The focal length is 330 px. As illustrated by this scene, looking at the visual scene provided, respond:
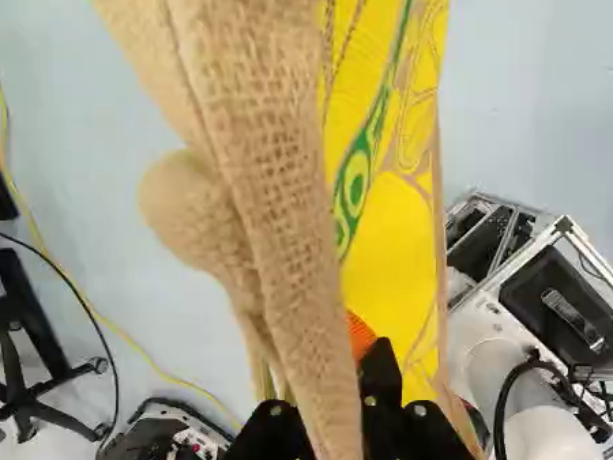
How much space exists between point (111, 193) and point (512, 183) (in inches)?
53.74

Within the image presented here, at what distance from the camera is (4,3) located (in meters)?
1.167

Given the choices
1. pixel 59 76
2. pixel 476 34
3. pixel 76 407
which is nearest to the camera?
pixel 476 34

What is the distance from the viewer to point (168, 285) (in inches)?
51.20

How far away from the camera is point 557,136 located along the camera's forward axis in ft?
3.157

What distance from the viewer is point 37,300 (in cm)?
141.1

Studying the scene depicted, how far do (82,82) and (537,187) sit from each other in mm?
1495

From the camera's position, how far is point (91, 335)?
1413 mm

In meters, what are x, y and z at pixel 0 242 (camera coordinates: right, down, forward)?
(-1.158, 0.058, 1.376)

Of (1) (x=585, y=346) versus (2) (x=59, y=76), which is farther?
(2) (x=59, y=76)

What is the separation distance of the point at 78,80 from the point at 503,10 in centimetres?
130.0

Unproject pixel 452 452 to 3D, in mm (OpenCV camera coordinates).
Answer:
(48, 73, 94)

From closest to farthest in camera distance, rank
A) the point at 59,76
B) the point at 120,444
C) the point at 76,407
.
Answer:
the point at 59,76 → the point at 120,444 → the point at 76,407

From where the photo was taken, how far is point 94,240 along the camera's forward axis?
51.46 inches

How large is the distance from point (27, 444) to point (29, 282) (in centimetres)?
92.5

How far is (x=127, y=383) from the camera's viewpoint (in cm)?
144.5

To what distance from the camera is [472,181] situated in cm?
103.6

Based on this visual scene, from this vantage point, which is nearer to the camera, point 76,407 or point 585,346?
point 585,346

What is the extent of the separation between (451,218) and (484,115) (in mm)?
327

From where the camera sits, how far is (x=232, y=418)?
4.579 feet

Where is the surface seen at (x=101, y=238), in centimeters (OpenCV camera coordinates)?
(-74.4, 4.1, 130.1)

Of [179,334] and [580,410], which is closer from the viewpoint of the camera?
[580,410]

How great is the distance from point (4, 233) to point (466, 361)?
1.656m
